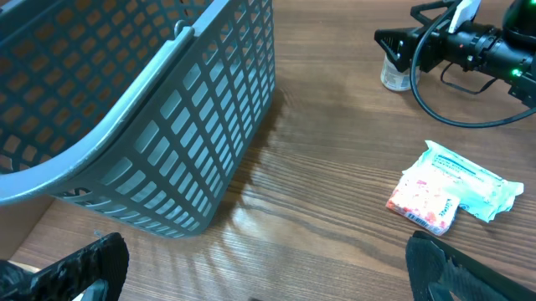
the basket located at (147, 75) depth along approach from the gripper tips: 5 inches.
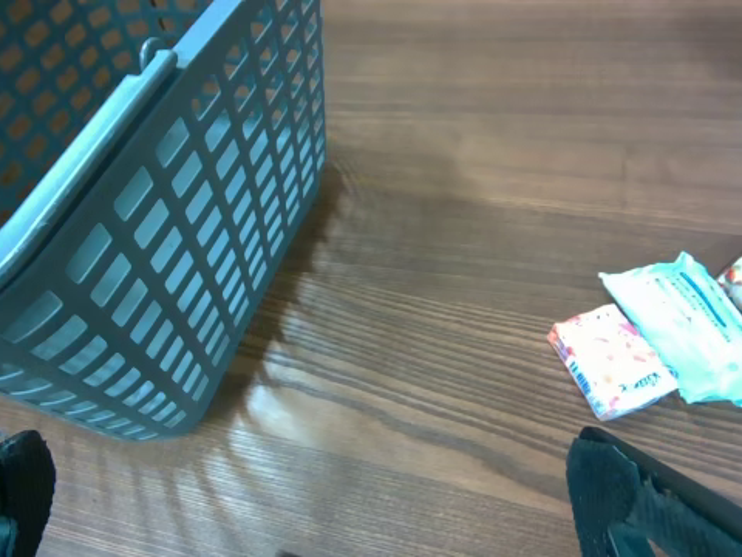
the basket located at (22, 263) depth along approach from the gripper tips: 3 inches.
